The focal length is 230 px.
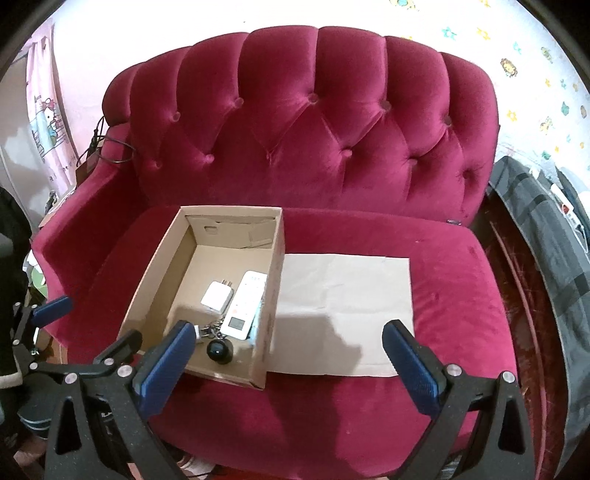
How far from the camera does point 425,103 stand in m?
0.378

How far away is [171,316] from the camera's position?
388 mm

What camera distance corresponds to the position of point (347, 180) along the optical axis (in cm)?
52.9

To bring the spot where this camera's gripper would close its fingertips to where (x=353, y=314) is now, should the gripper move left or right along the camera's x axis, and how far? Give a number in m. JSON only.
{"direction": "right", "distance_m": 0.111}

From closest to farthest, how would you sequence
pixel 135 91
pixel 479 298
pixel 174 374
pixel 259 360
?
pixel 174 374, pixel 259 360, pixel 479 298, pixel 135 91

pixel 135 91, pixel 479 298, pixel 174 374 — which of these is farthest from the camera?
pixel 135 91

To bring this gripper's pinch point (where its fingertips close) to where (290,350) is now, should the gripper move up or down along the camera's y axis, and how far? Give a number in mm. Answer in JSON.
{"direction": "down", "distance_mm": 118}

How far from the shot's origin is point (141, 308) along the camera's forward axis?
308 mm

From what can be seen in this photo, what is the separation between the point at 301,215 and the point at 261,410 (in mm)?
442

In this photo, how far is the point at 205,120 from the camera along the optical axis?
47.9 centimetres

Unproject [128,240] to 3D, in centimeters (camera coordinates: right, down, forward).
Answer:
(-46.7, -4.3, 53.5)

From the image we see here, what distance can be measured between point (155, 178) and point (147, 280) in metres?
0.424

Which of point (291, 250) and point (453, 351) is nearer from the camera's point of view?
point (453, 351)

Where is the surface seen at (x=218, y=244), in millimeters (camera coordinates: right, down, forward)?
(-161, -25, 493)

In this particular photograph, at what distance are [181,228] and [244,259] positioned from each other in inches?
5.85

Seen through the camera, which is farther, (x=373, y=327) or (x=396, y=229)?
(x=396, y=229)

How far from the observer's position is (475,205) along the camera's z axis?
497mm

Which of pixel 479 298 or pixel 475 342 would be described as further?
pixel 479 298

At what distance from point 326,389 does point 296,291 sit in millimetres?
187

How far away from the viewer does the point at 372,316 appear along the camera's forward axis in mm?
382

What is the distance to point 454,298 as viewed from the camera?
1.271ft

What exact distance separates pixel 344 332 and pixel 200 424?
0.956 feet

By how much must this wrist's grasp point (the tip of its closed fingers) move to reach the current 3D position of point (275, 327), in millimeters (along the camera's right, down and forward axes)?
(-27, 87, 252)

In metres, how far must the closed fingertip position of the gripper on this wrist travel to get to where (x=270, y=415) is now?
0.260

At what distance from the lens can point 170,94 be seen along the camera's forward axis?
1.440ft

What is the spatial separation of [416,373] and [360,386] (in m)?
0.290

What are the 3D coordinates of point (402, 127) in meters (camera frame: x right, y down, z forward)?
(0.263, -0.300, 0.426)
